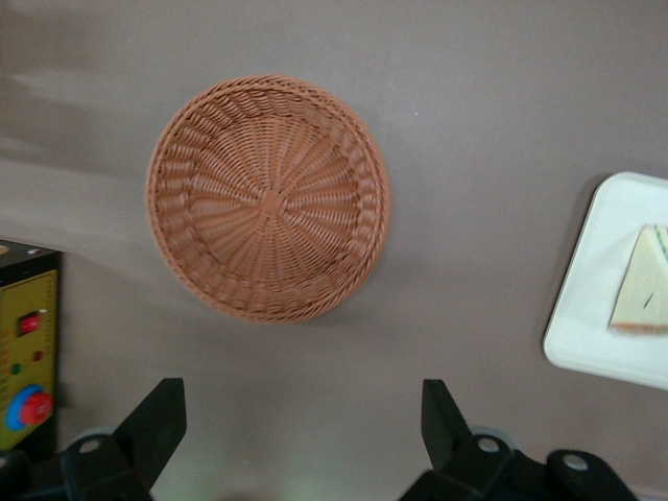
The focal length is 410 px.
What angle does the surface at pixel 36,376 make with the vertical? ~0 deg
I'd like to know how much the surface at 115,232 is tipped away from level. ~0 deg
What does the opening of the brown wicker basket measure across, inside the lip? ~0.27 meters
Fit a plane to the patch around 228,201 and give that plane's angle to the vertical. ~89 deg
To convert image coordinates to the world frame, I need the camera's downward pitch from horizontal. ~78 deg
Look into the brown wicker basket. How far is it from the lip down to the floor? ~0.04 meters
